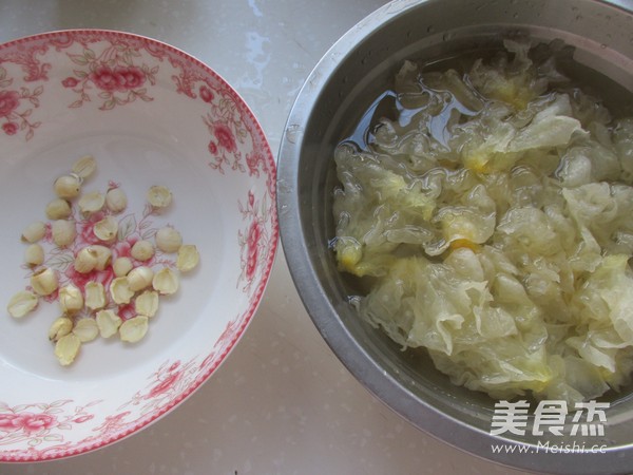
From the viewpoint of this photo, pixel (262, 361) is 0.39 m away.
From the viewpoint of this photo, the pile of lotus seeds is 0.40 m away.
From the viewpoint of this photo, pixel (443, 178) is 0.38 m away.
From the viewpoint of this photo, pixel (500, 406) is 0.35 m away.
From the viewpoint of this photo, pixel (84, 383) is 0.38 m away.
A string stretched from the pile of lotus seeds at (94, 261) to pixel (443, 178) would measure 0.17 m.
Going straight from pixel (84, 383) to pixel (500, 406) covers 0.19 m.
